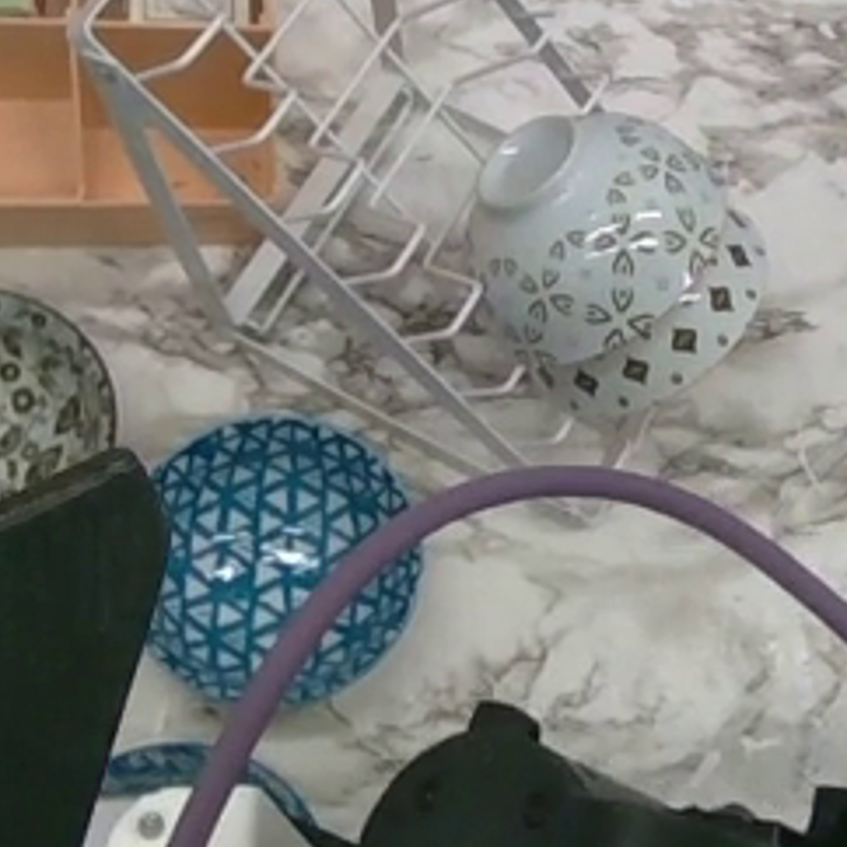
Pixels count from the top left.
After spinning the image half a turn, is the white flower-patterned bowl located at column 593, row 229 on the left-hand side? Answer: yes
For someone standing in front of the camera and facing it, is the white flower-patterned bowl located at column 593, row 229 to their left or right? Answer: left
